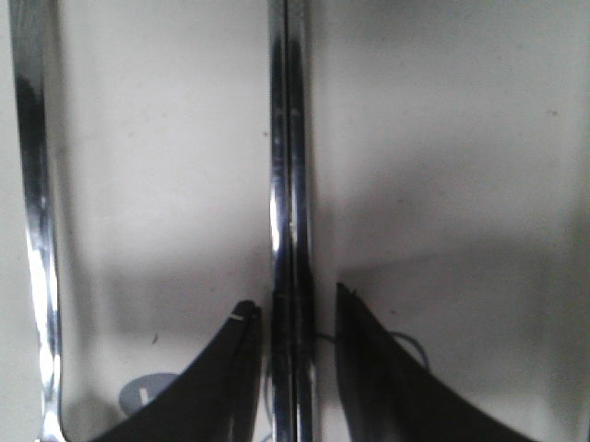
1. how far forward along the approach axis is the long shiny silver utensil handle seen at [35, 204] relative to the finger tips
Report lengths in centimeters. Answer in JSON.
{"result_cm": 1.4}
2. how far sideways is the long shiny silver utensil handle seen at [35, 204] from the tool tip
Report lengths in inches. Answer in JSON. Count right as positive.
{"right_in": -2.8}
